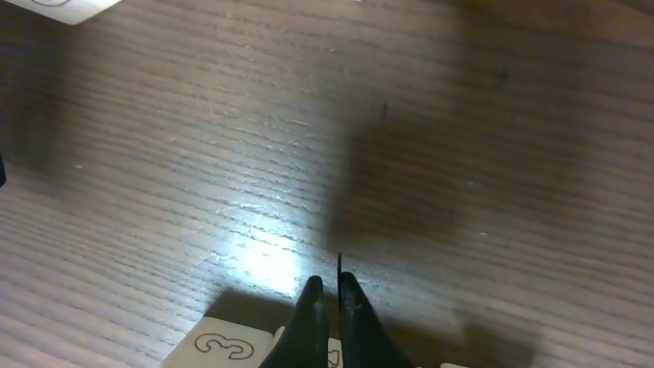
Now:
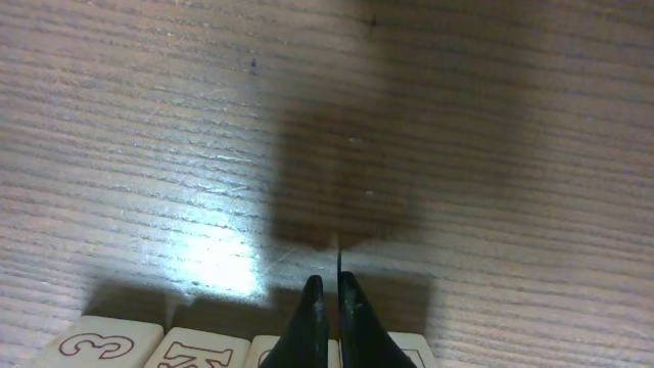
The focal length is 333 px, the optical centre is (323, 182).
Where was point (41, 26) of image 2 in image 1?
[204, 65]
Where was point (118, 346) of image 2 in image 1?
[241, 348]
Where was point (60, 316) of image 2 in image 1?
[183, 315]
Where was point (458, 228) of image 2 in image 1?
[565, 274]
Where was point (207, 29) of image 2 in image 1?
[345, 73]
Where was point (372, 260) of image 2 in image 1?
[475, 295]
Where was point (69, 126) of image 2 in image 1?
[214, 150]
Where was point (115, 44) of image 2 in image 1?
[263, 82]
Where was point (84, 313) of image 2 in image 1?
[204, 314]
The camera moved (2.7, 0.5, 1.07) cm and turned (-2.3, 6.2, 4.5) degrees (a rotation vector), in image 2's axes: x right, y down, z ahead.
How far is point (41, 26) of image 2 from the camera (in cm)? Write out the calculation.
Match in image 1: (204, 65)
Lens distortion: small
Corrected for the turn = (204, 65) rotated by (2.3, -6.2, -4.5) degrees = (149, 56)
Shift in x = 149 - 41 = 108 px
Pixels from centre = 149 - 323 = -174 px
Depth = (focal length × move right - pixels from centre × move ahead) / shift = (333 × 2.7 - (-174) × 1.07) / 108 = (899.1 - (-186.18)) / 108 = 1085.28 / 108 = 10.0 cm
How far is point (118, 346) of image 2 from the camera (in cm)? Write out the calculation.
Match in image 1: (241, 348)
Lens distortion: small
Corrected for the turn = (241, 348) rotated by (2.3, -6.2, -4.5) degrees = (217, 344)
Shift in x = 217 - 118 = 99 px
Pixels from centre = 217 - 323 = -106 px
Depth = (focal length × move right - pixels from centre × move ahead) / shift = (333 × 2.7 - (-106) × 1.07) / 99 = (899.1 - (-113.42)) / 99 = 1012.52 / 99 = 10.2 cm
